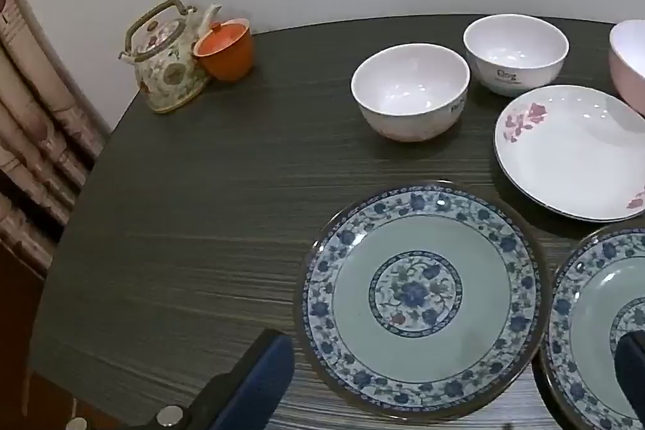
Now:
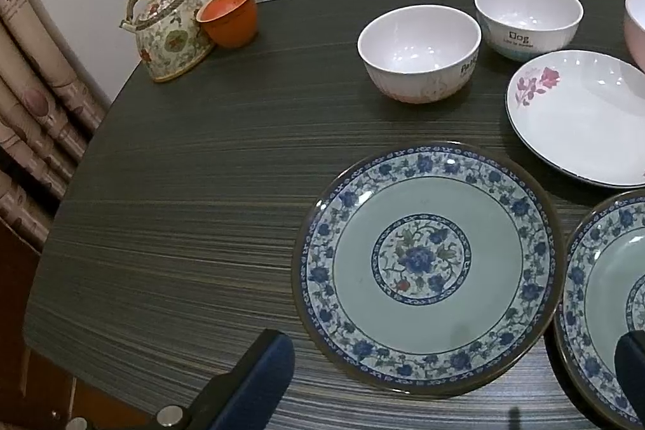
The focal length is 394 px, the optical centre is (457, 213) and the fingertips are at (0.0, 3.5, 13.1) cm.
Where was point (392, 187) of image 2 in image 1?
[387, 225]
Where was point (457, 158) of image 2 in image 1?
[448, 197]
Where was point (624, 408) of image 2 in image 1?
[608, 429]
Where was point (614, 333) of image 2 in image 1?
[598, 359]
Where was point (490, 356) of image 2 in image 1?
[481, 383]
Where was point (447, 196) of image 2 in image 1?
[438, 233]
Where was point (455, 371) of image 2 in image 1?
[448, 399]
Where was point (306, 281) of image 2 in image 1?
[308, 316]
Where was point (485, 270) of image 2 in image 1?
[476, 303]
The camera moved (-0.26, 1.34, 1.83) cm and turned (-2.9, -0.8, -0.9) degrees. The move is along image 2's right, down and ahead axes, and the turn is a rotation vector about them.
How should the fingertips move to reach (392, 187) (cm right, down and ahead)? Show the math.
Same point in image 1: (387, 225)
Lens distortion: too large to triangulate
Depth ~ 31.2 cm
Right of the camera = (x - centre x) * depth / focal length = (392 - 457) * 31.2 / 394 = -5.1 cm
Down from the camera = (y - centre y) * depth / focal length = (187 - 213) * 31.2 / 394 = -2.1 cm
Offset = (right, down, depth) - fingertips = (-5.1, -2.1, 31.2) - (0.0, 3.5, 13.1) = (-5.1, -5.6, 18.1) cm
Would closing now pinch that exact spot? no
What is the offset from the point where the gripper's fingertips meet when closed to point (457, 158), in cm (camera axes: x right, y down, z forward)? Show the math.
Same point in image 1: (448, 197)
Lens distortion: small
With the camera's turn undone = (448, 197) rotated by (2.9, 0.8, 0.9) degrees = (454, 177)
Disparity in y = 177 - 158 = 19 px
Pixels from centre = 177 - 213 = -36 px
Depth = (focal length * move down - pixels from centre * move ahead) / disparity = (394 * 1.34 - (-36) * 1.83) / 19 = (527.96 - (-65.88)) / 19 = 593.84 / 19 = 31.3 cm
Right of the camera = (x - centre x) * depth / focal length = (457 - 457) * 31.3 / 394 = 0.0 cm
Down from the camera = (y - centre y) * depth / focal length = (158 - 213) * 31.3 / 394 = -4.4 cm
Offset = (right, down, depth) - fingertips = (0.0, -4.4, 31.3) - (0.0, 3.5, 13.1) = (0.0, -7.9, 18.2) cm
Would closing now pinch that exact spot? no
